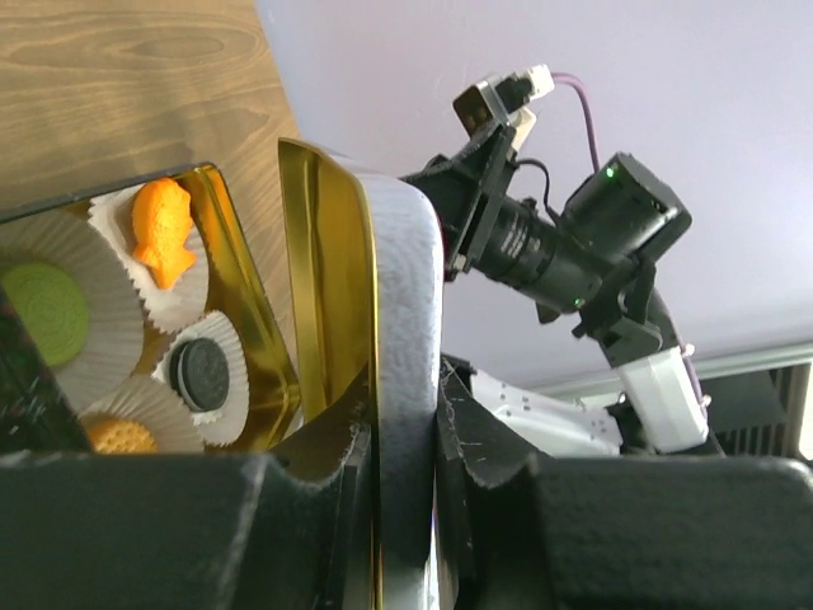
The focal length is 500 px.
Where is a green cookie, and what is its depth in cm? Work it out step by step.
Position in the image: (46, 298)
Edge pixels: (27, 263), (78, 352)
Span in the image = sqrt((78 - 27)^2 + (352 - 263)^2) = 103 px
Physical span: about 4.2 cm
Distance from the camera = focal length * physical span / span in the image = 500 * 4.2 / 103 = 20.4 cm
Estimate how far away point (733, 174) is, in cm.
65.3
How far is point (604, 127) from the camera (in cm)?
63.9
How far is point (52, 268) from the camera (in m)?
0.213
